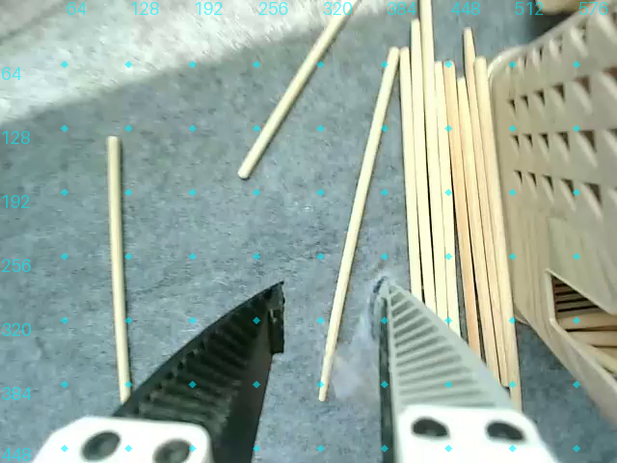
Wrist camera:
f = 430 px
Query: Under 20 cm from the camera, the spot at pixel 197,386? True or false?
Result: true
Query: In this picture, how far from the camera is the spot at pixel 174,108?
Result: 22.7 cm or so.
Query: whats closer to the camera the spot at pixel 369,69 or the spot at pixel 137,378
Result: The spot at pixel 369,69 is in front.
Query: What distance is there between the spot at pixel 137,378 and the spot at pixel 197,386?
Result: roughly 18.7 cm
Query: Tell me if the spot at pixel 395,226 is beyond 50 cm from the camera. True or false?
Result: false
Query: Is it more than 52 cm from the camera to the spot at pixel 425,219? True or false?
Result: false
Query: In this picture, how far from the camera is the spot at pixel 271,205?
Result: It's roughly 22.6 cm from the lens.
